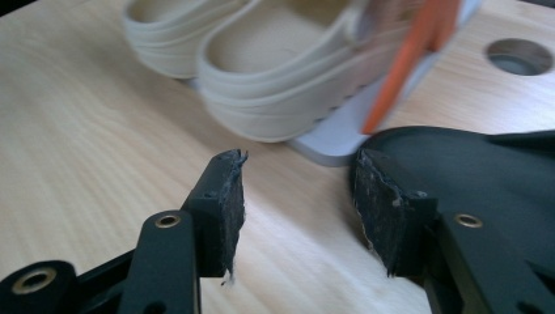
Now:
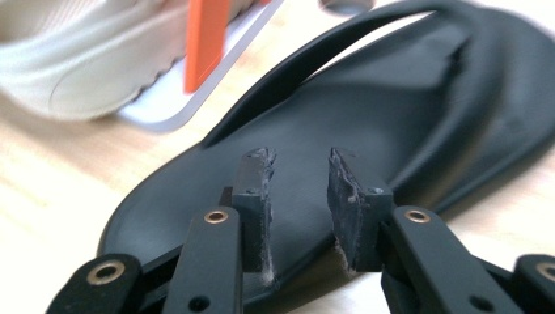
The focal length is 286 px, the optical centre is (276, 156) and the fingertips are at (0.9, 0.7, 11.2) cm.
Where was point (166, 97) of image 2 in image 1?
[339, 132]
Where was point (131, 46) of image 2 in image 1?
[329, 83]
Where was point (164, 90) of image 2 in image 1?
[337, 125]
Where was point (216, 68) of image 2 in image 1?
[390, 112]
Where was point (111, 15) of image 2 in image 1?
[326, 54]
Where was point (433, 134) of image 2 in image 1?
out of view
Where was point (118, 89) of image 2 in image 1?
[304, 120]
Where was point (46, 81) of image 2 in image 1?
[257, 108]
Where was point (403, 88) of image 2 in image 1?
out of view
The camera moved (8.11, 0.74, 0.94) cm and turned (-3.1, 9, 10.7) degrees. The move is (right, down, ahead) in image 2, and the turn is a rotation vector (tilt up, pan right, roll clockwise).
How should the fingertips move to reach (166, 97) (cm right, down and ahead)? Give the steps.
Same point in image 1: (339, 132)
Lens distortion: small
Without the rotation = (339, 132) rotated by (3.1, -9, -10.7) degrees = (287, 110)
Disparity in x = 287 - 166 = 121 px
Pixels from centre = 287 - 276 = 11 px
Depth = (focal length * move right - pixels from centre * move ahead) / disparity = (286 * 8.11 - 11 * 0.94) / 121 = (2319.46 - 10.34) / 121 = 2309.12 / 121 = 19.1 cm
Right of the camera = (x - centre x) * depth / focal length = (166 - 276) * 19.1 / 286 = -7.3 cm
Down from the camera = (y - centre y) * depth / focal length = (97 - 156) * 19.1 / 286 = -3.9 cm
From the fingertips = (right, down, depth) - fingertips = (-7.3, -3.9, 19.1) - (0.9, 0.7, 11.2) = (-8.2, -4.6, 7.9) cm
Between the fingers? no
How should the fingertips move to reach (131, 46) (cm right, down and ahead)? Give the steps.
Same point in image 1: (329, 83)
Lens distortion: small
Without the rotation = (329, 83) rotated by (3.1, -9, -10.7) degrees = (268, 63)
Disparity in x = 268 - 131 = 137 px
Pixels from centre = 268 - 276 = -8 px
Depth = (focal length * move right - pixels from centre * move ahead) / disparity = (286 * 8.11 - (-8) * 0.94) / 137 = (2319.46 - (-7.52)) / 137 = 2326.98 / 137 = 17.0 cm
Right of the camera = (x - centre x) * depth / focal length = (131 - 276) * 17.0 / 286 = -8.6 cm
Down from the camera = (y - centre y) * depth / focal length = (46 - 156) * 17.0 / 286 = -6.5 cm
From the fingertips = (right, down, depth) - fingertips = (-8.6, -6.5, 17.0) - (0.9, 0.7, 11.2) = (-9.5, -7.2, 5.8) cm
Between the fingers? no
